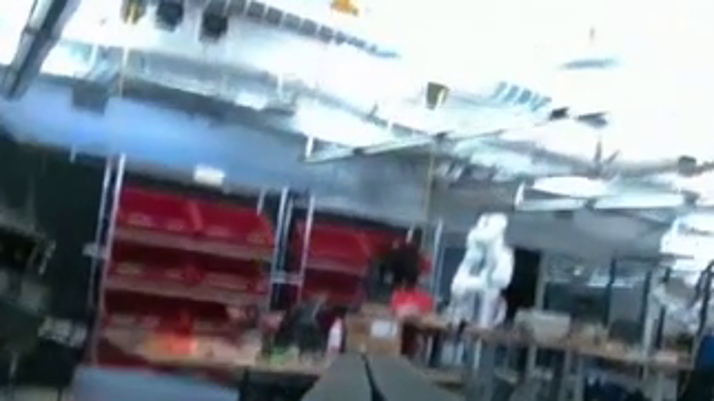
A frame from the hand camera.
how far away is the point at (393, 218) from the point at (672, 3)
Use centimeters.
Just about 238.3 cm.

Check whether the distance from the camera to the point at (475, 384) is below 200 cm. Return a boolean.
False

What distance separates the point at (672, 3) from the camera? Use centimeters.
419.8 cm.

